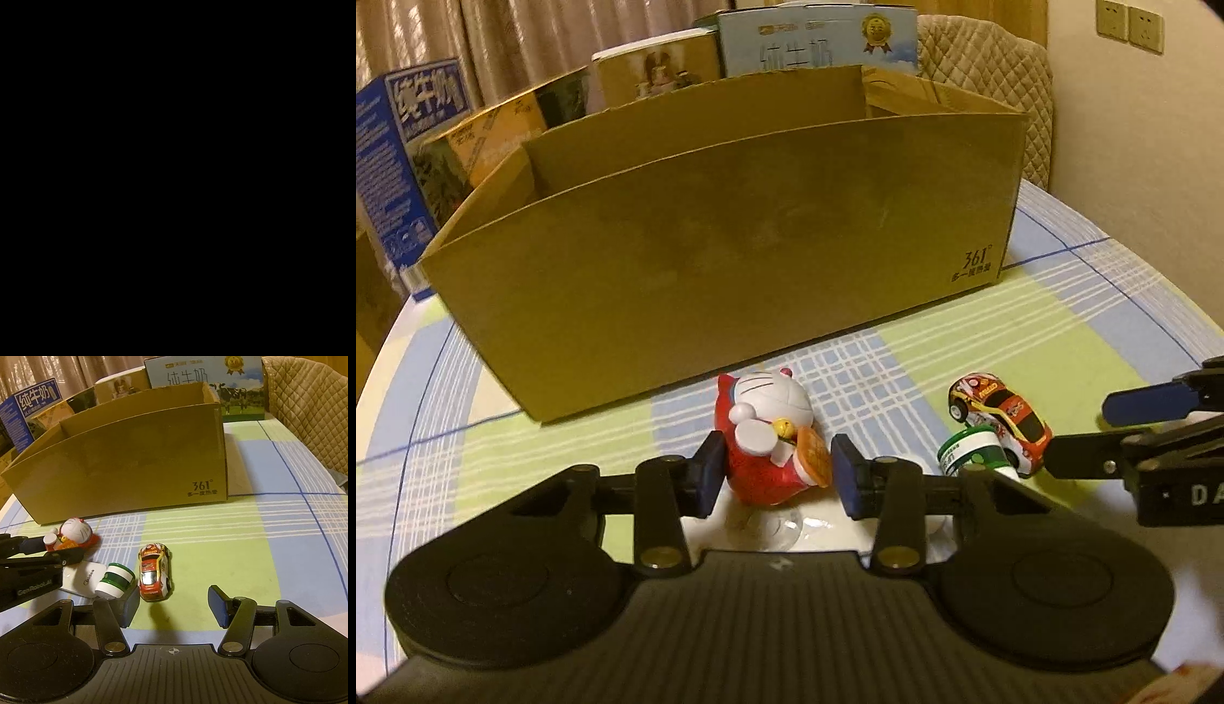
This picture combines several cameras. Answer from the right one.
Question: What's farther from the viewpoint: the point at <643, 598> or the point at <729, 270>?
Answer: point at <729, 270>

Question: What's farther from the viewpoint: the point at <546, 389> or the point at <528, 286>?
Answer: point at <546, 389>

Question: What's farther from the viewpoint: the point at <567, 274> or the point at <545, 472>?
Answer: point at <545, 472>

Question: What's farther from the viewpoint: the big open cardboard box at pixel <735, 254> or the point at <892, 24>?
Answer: point at <892, 24>

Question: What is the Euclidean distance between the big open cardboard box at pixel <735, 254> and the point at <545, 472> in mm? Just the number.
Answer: 160

